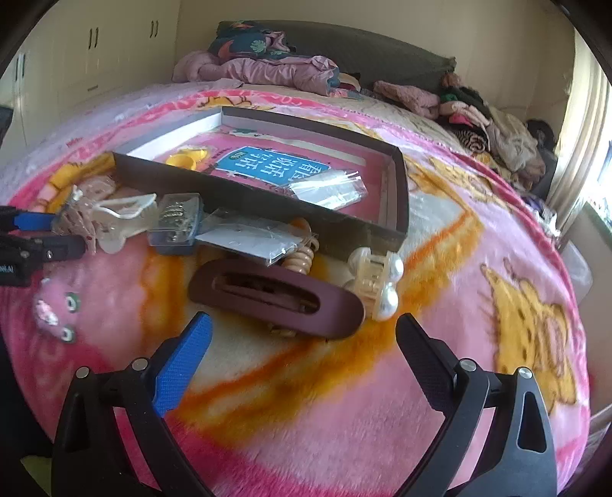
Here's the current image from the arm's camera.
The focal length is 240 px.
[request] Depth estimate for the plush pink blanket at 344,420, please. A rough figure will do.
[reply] 10 cm
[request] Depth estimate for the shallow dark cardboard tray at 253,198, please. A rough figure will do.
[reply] 16 cm
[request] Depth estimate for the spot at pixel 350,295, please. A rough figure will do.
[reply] 13 cm
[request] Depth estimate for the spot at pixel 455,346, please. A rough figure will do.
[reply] 13 cm
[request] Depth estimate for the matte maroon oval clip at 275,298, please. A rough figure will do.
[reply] 12 cm
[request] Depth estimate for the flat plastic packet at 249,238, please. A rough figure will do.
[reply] 14 cm
